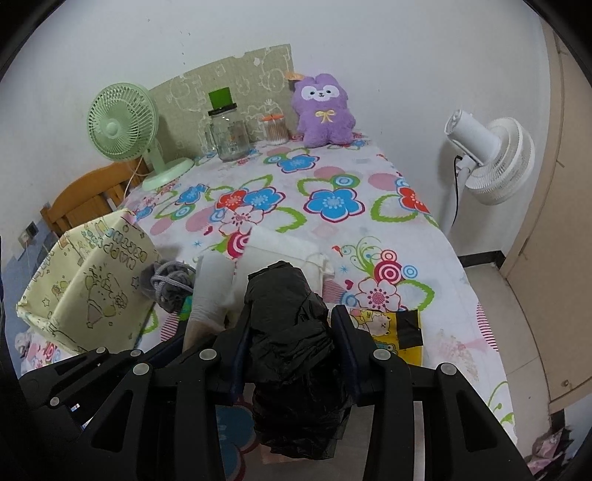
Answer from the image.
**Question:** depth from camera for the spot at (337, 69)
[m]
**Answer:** Looks like 0.460 metres.

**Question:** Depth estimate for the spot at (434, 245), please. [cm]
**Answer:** About 21.6 centimetres.

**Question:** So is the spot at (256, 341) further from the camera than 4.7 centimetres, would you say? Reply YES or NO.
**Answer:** YES

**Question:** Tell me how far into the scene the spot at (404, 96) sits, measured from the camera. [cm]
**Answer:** I'd estimate 48.9 centimetres.

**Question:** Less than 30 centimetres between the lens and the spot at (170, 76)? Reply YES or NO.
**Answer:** NO

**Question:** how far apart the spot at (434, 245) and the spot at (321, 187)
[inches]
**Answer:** 7.5 inches or so.

